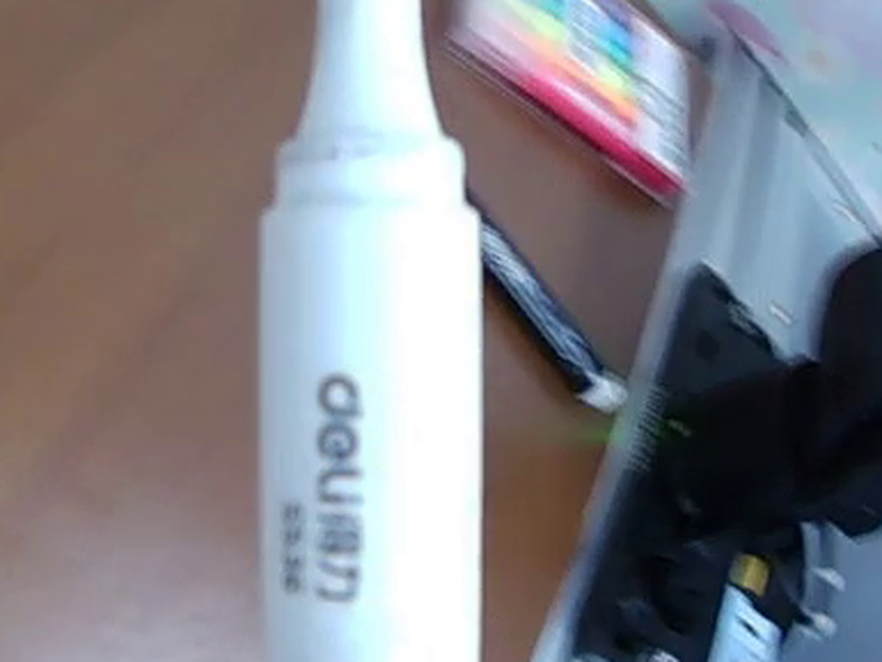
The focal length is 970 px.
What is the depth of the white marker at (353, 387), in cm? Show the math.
Actual size ≈ 1.3 cm
Edge pixels: (262, 387), (479, 387)
Apparent size = 479 - 262 = 217 px
Distance from the camera = focal length × actual size / apparent size = 970 × 1.3 / 217 = 5.8 cm
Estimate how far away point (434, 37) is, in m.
0.376
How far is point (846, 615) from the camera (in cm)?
41.0
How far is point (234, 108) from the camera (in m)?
0.302
